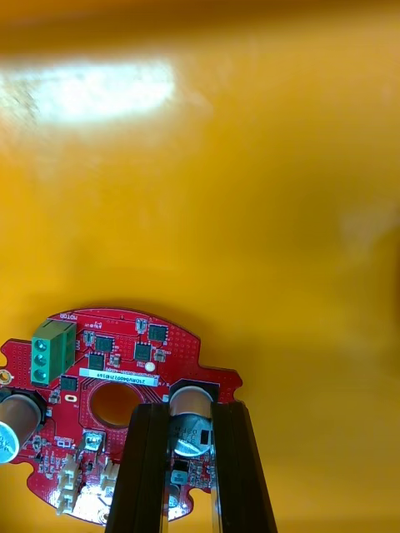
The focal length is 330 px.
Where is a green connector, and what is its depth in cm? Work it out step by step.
Location: (53, 348)
Edge pixels: (51, 381), (54, 321)
Size in the image = √((54 − 51)² + (381 − 321)²) = 60 px
Real size ≈ 2.0 cm
Depth = focal length × real size / size in the image = 330 × 2.0 / 60 = 11.0 cm
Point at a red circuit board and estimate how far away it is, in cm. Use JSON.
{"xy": [67, 417], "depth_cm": 12.1}
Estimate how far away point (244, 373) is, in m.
0.13
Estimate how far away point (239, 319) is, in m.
0.12
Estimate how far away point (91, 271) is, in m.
0.12
